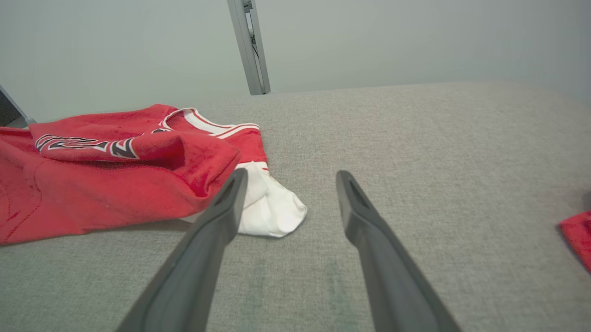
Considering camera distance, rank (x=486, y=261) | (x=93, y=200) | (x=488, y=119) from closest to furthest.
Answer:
(x=486, y=261) → (x=93, y=200) → (x=488, y=119)

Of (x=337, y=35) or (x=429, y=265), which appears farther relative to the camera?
(x=337, y=35)

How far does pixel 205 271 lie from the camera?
65mm

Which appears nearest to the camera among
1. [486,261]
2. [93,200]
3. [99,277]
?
[486,261]

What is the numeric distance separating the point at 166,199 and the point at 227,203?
0.117 m

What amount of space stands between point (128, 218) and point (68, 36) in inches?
32.86

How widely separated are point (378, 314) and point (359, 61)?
0.669m

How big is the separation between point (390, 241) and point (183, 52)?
75.6cm

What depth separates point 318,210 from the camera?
6.96 inches

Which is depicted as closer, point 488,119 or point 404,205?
point 404,205

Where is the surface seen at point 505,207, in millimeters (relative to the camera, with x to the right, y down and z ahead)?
(157, 33, 162)

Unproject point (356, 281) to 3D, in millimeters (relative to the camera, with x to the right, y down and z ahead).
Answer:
(38, 72, 136)

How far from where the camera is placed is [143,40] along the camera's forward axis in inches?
24.96

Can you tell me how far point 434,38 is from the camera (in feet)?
1.865

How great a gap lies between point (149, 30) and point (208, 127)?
1.788 feet

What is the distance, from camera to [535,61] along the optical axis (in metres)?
0.560

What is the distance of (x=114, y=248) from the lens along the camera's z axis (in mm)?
173

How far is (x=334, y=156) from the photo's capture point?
8.82 inches

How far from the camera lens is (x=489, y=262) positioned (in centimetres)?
13.5

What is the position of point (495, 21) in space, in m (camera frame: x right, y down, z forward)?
(0.494, -0.347, 0.527)

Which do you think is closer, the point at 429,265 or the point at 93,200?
the point at 429,265

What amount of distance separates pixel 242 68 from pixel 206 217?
0.664m

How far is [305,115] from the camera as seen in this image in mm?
299
